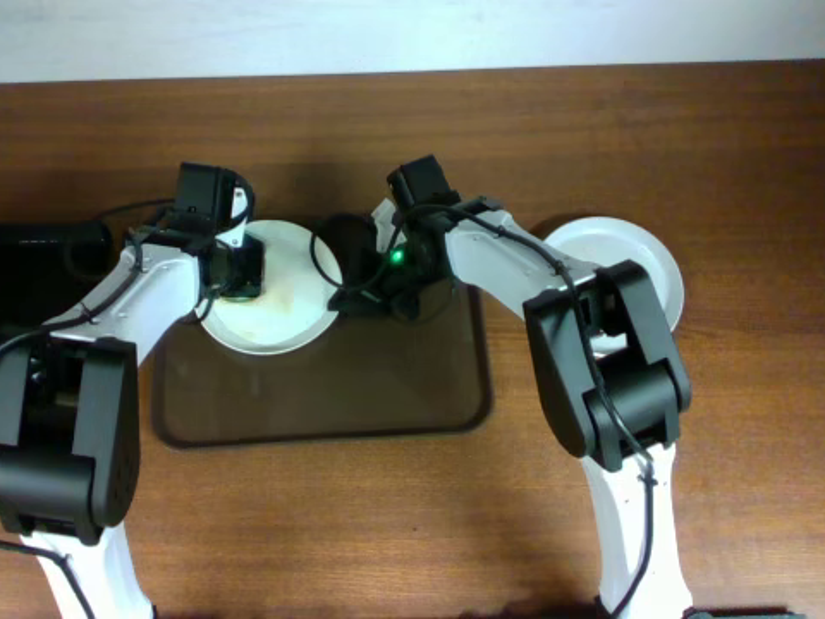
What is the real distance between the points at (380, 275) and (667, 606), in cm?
43.2
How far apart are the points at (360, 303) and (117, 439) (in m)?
0.432
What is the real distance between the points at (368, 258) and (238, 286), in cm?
15.0
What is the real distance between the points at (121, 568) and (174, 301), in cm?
21.6
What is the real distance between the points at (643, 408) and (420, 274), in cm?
33.5
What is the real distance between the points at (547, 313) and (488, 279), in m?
0.147
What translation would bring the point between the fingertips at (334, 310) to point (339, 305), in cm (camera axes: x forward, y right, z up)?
-1.2, 0.7, 0.6
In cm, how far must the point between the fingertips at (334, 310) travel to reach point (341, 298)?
2.1
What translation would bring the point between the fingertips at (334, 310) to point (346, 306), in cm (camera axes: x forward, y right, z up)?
-3.2, 1.5, 0.4
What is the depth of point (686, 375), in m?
0.571
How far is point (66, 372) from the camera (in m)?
0.537
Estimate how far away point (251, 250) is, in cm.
87.9
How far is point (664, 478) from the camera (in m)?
0.608
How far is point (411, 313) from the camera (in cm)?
90.9
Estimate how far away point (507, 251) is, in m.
0.662
